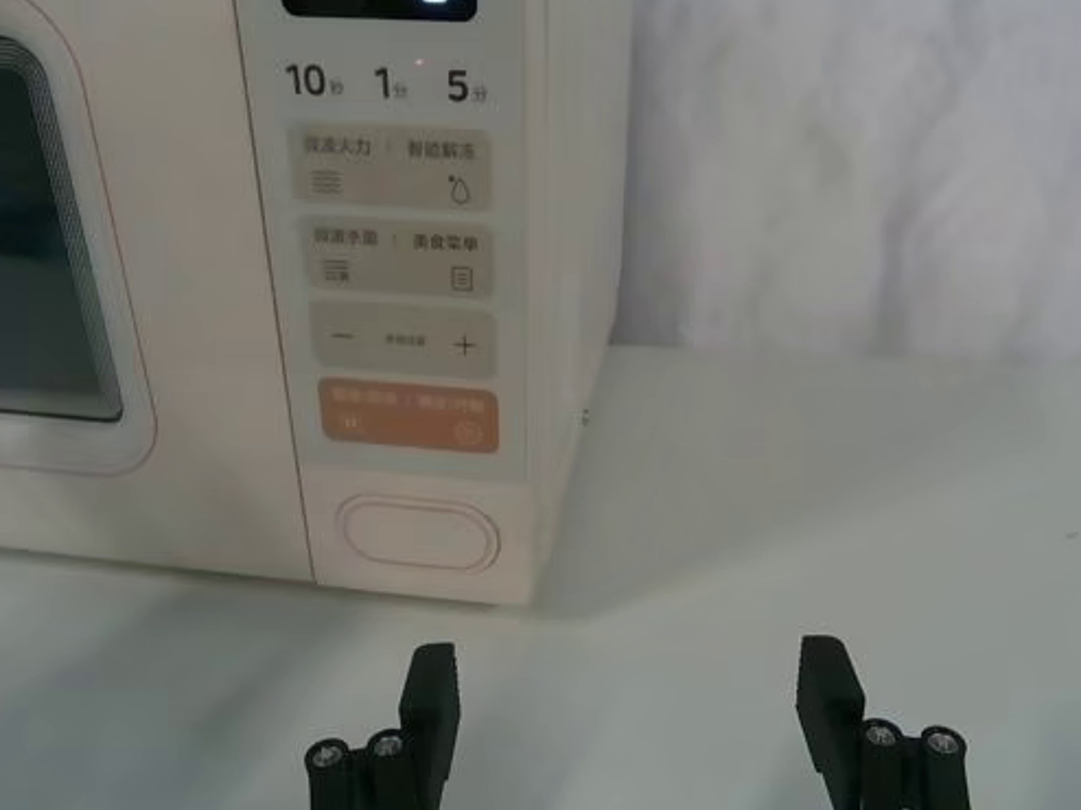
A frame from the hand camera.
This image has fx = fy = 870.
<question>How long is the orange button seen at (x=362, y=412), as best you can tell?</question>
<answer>5.7 cm</answer>
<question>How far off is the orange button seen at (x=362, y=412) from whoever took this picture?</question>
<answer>27.6 cm</answer>
